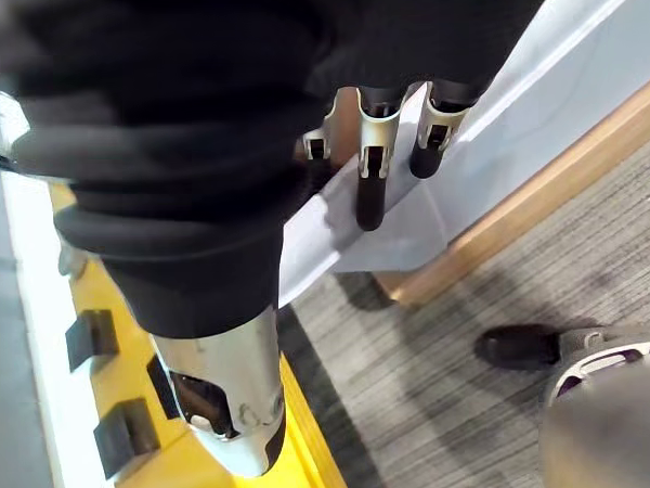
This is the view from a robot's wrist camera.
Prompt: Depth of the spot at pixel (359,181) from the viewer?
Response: approx. 14.3 centimeters

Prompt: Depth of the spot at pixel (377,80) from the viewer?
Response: approx. 6.7 centimeters

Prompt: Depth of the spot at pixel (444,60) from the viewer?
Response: approx. 6.5 centimeters

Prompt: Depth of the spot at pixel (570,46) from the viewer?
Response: approx. 16.4 centimeters

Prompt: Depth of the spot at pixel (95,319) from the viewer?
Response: approx. 69.4 centimeters

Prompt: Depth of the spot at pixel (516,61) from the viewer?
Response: approx. 15.2 centimeters

